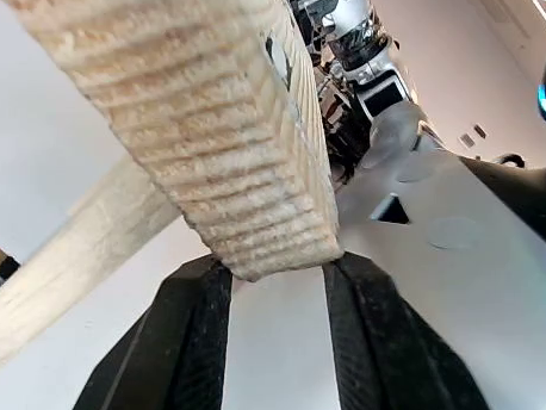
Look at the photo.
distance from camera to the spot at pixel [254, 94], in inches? 2.6
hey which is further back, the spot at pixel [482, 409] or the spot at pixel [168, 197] spot at pixel [168, 197]
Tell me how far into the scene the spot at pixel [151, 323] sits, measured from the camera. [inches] 2.4
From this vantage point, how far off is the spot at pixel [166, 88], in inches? 2.5
